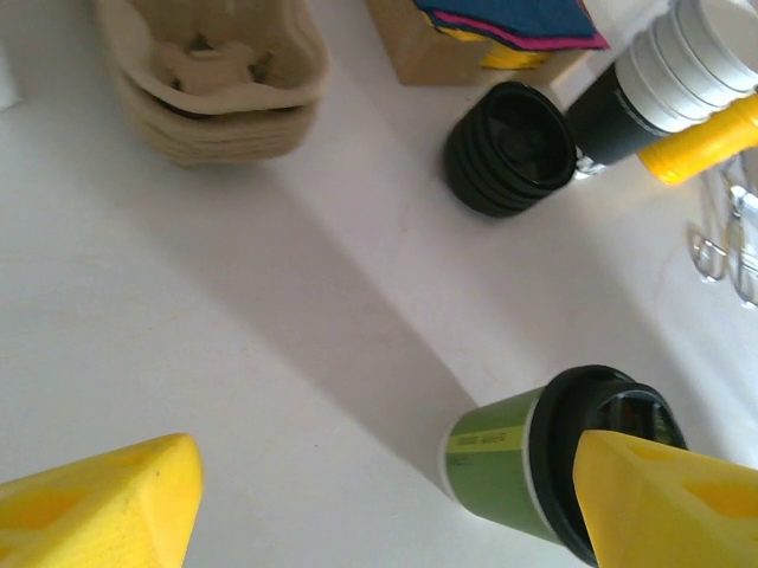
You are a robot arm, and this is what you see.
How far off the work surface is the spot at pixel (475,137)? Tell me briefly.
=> Its height is 5.4 cm.
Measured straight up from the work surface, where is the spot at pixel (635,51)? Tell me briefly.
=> It's 11.0 cm up.
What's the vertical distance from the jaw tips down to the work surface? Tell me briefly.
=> The drop is 18.1 cm.
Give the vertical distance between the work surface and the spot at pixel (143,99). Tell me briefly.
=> It's 7.0 cm up.
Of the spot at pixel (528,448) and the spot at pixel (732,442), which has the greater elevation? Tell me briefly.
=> It's the spot at pixel (528,448).
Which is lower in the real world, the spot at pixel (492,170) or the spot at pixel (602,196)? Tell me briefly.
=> It's the spot at pixel (602,196).
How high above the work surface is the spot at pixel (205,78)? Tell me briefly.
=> Its height is 4.3 cm.
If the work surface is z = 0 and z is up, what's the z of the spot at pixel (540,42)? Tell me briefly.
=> It's 6.2 cm up.
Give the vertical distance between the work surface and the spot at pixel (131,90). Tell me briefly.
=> It's 7.0 cm up.
